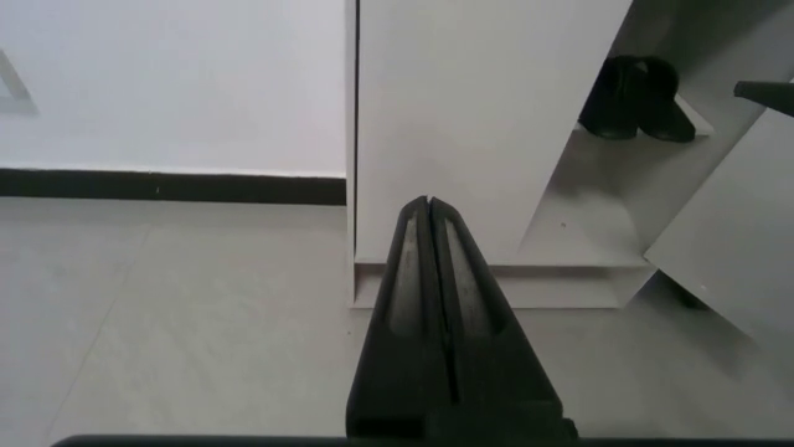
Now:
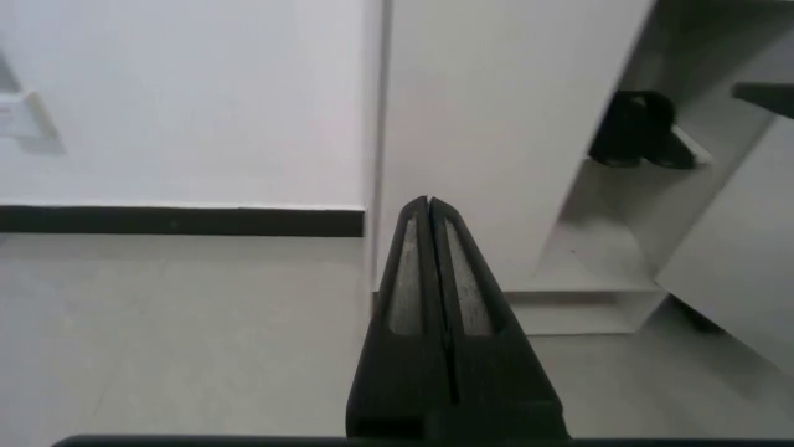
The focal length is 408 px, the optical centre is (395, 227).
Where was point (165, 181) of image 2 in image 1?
[144, 146]
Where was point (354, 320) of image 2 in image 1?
[338, 291]
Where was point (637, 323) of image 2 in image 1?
[625, 298]
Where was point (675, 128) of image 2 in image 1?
[677, 97]
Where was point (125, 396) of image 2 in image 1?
[106, 363]
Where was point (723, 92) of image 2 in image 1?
[730, 58]
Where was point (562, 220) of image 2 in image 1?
[552, 194]
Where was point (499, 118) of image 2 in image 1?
[482, 83]
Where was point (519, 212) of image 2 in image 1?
[504, 185]
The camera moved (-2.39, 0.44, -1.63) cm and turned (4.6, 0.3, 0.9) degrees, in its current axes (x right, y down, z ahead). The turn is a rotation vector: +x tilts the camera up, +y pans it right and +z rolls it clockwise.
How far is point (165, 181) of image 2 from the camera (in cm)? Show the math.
In image 1: (144, 146)
Lens distortion: small
Without the rotation = (144, 146) rotated by (-4.6, -0.3, -0.9) degrees = (143, 183)
Parallax in x = 143 - 165 = -22 px
Pixels from centre = 143 - 395 = -252 px
Depth = (focal length * move right - pixels from centre * move ahead) / parallax = (408 * (-2.39) - (-252) * (-1.63)) / (-22) = (-975.12 - 410.76) / (-22) = -1385.88 / (-22) = 63.0 cm
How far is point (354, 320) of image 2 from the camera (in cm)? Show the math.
In image 1: (338, 291)
Lens distortion: small
Without the rotation = (338, 291) rotated by (-4.6, -0.3, -0.9) degrees = (336, 326)
Parallax in x = 336 - 354 = -18 px
Pixels from centre = 336 - 395 = -59 px
Depth = (focal length * move right - pixels from centre * move ahead) / parallax = (408 * (-2.39) - (-59) * (-1.63)) / (-18) = (-975.12 - 96.17) / (-18) = -1071.29 / (-18) = 59.5 cm
